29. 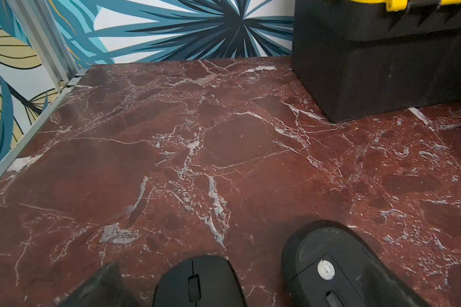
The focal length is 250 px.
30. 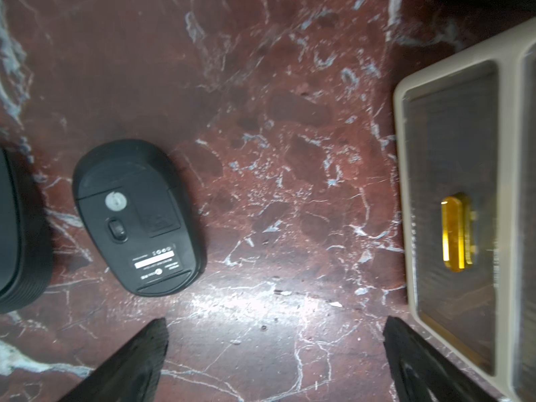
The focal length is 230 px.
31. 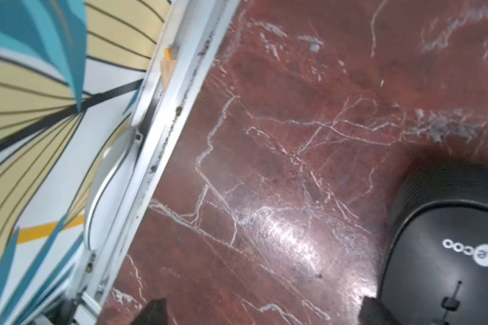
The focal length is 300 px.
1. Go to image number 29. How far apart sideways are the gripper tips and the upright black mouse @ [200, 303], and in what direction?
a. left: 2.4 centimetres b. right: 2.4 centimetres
a
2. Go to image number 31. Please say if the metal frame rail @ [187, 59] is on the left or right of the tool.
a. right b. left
b
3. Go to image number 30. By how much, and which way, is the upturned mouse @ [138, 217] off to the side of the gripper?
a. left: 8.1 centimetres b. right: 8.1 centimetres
a
